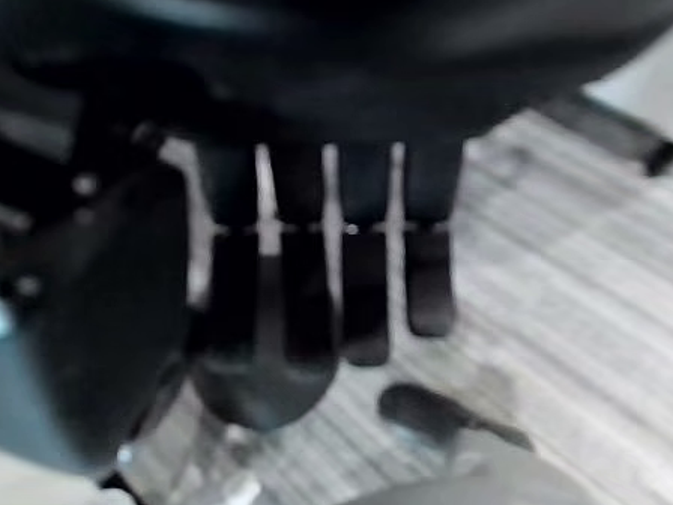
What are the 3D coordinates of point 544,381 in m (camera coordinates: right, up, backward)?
(0.270, -0.166, -0.582)

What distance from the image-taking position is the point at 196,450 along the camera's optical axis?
74.3 centimetres

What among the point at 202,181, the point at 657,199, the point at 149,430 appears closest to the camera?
the point at 149,430

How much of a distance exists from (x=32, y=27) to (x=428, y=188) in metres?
0.091

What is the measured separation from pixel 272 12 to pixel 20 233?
0.039 m

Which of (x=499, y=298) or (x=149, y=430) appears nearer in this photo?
(x=149, y=430)

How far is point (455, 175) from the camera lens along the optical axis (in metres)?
0.120

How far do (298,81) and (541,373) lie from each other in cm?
62.3

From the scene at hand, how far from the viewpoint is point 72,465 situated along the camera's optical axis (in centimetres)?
6.8

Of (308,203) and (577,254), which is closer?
(308,203)

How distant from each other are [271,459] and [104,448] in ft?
2.258

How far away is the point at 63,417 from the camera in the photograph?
0.062 meters

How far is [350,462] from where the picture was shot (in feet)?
2.136

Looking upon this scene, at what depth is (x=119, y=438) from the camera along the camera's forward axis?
7.2 cm

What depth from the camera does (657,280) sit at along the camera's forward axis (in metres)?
0.563

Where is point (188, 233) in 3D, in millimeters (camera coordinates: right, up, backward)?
(-26, 3, -79)

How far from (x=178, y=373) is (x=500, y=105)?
0.070 metres

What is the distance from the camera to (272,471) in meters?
0.688

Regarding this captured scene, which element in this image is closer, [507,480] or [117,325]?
[117,325]

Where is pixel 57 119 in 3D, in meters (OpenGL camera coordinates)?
(-0.034, 0.016, -0.056)

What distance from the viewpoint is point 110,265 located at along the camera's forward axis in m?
0.062

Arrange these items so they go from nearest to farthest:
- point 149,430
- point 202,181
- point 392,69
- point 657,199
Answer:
point 392,69
point 149,430
point 202,181
point 657,199

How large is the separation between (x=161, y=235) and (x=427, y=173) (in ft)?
0.229
